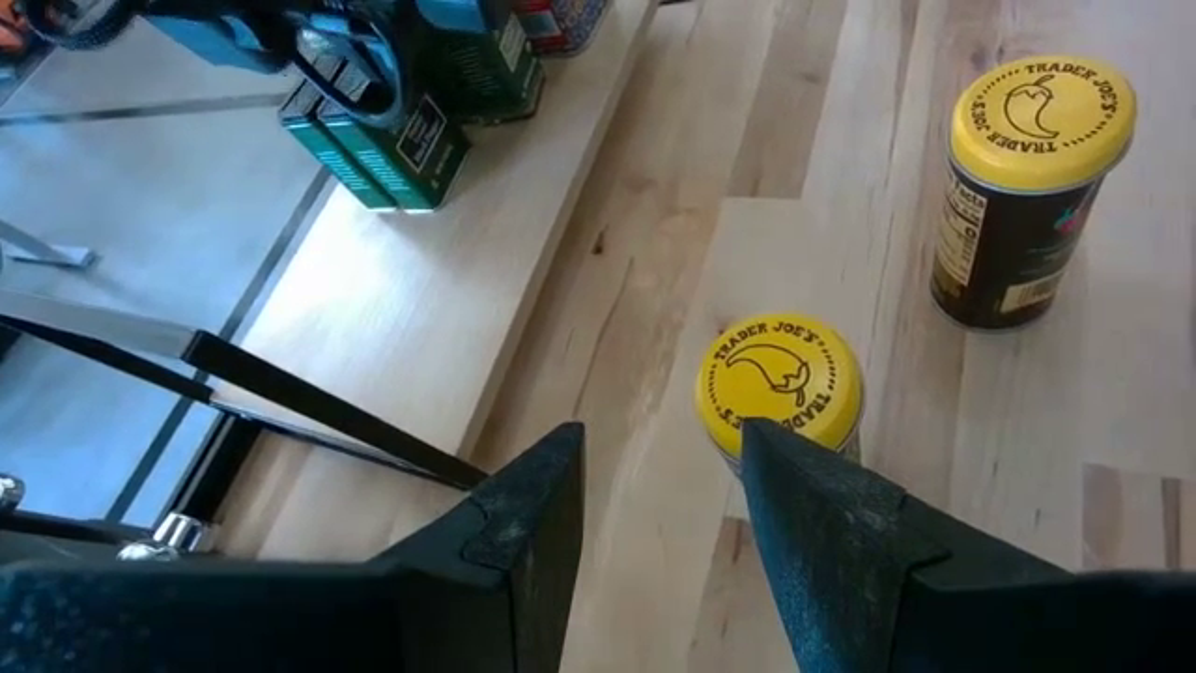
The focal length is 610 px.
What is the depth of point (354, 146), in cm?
34.2
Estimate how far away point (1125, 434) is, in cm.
23.3
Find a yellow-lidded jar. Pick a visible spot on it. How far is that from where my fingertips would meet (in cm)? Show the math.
Where the fingertips would meet: at (657, 448), depth ≈ 11.0 cm
Yellow-lidded jar: at (778, 374), depth ≈ 17.6 cm
Ahead = object depth − fingertip depth = 17.6 − 11.0 = 6.6 cm
Right of the fingertips ≈ 4.1 cm
Down from the fingertips ≈ -1.0 cm
Straight-line distance = √(ahead² + right² + down²) = √(6.6² + 4.1² + (-1.0)²) = 7.8 cm
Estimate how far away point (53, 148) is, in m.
3.375
